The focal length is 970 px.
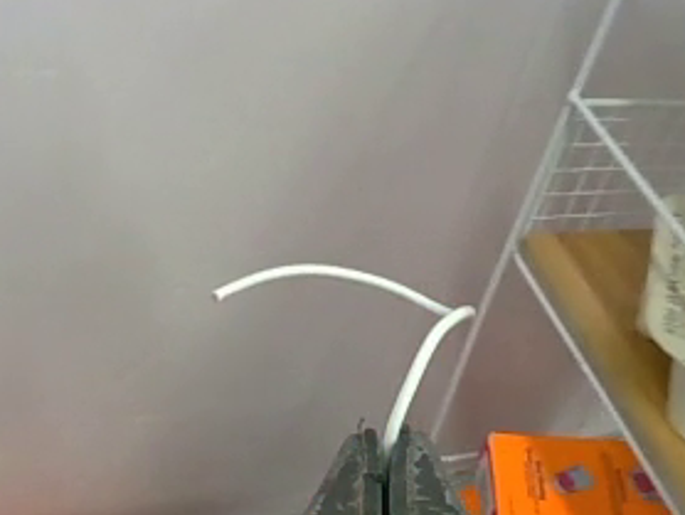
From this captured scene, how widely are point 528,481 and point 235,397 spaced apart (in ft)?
0.516

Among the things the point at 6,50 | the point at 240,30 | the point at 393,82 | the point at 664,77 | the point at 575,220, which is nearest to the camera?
the point at 6,50

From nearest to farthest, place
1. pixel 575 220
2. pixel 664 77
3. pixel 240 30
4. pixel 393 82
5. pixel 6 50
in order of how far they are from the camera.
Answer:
pixel 6 50 → pixel 240 30 → pixel 393 82 → pixel 575 220 → pixel 664 77

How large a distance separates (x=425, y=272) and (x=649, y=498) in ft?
0.533

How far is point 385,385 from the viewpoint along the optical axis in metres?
0.558

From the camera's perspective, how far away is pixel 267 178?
417mm

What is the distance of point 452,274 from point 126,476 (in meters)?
0.203

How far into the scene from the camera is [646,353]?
38.5cm

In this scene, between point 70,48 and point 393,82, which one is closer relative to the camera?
point 70,48

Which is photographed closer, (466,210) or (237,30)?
(237,30)

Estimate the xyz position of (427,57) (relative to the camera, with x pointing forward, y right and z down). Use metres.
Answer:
(0.410, 0.036, -0.083)

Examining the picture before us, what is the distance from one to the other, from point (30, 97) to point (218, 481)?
0.905 ft

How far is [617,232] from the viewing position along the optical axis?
44.9 cm

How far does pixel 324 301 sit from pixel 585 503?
164mm

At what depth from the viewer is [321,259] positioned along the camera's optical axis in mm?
465

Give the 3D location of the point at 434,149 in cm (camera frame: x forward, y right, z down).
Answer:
(44.7, 4.3, -4.9)

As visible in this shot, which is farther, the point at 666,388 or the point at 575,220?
the point at 575,220

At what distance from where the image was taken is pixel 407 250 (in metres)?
0.485

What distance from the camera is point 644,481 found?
1.569 ft

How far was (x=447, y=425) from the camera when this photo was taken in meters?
0.617

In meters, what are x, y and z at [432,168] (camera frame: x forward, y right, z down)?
(0.455, 0.042, -0.041)

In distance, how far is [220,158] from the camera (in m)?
0.400
